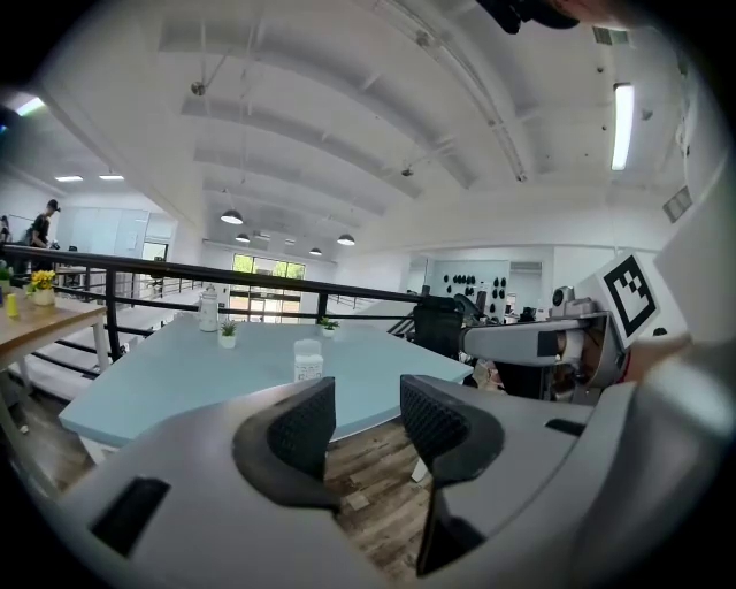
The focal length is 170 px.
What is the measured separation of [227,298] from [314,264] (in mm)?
3582

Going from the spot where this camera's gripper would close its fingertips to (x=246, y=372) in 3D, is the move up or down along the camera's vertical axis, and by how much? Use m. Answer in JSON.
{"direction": "down", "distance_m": 0.160}

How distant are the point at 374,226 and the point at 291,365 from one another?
18.476 ft

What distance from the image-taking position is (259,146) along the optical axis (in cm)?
267.4

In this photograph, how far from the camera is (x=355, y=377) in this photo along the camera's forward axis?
497 millimetres

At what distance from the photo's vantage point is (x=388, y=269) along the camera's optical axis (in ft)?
16.845

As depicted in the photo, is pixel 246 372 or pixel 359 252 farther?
pixel 359 252

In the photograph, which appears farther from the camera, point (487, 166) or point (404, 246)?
point (404, 246)

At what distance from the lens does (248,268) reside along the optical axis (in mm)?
5546

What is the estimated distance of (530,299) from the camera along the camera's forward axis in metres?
3.797

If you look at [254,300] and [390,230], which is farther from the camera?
[254,300]

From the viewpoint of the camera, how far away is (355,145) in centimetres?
285.0

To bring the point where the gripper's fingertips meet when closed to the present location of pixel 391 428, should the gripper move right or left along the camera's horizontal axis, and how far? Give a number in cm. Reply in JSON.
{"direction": "right", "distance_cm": 16.5}

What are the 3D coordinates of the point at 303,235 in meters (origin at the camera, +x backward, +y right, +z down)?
(-6.289, -2.563, -2.301)

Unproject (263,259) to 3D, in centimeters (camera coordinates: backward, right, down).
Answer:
(-576.9, -387.8, -130.0)

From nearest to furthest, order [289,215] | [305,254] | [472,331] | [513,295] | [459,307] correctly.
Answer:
[472,331]
[459,307]
[513,295]
[289,215]
[305,254]

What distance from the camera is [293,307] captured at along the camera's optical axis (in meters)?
6.283

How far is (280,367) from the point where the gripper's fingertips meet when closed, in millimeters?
486

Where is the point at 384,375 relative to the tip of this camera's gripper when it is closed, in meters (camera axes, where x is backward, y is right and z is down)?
(-0.429, 0.042, 0.213)

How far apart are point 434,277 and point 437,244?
209.2 centimetres

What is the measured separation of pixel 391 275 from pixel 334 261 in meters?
2.898

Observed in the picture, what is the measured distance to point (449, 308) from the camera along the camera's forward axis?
1.719 meters

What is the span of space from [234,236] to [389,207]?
5.439 meters

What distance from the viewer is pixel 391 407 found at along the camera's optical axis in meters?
0.370

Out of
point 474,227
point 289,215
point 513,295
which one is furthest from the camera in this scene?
point 289,215

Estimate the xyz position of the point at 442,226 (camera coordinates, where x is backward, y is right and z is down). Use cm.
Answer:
(-384.5, 174.8, -165.3)

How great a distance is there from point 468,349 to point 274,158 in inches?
194.29
